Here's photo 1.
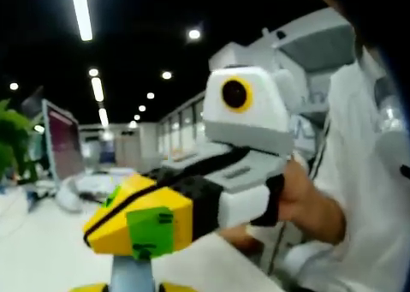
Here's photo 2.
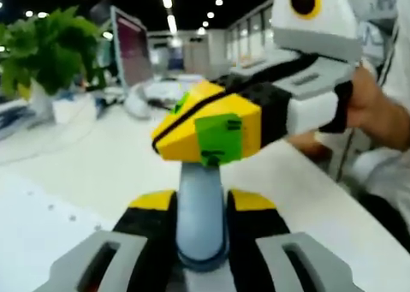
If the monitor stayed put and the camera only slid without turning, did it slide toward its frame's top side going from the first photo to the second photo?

No

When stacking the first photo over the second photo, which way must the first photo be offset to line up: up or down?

Up

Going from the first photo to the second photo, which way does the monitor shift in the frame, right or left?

Right

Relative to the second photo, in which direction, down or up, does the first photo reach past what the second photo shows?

Up

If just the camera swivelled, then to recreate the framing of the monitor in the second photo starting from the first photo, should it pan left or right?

Left

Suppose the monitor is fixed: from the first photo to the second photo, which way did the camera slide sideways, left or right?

Left

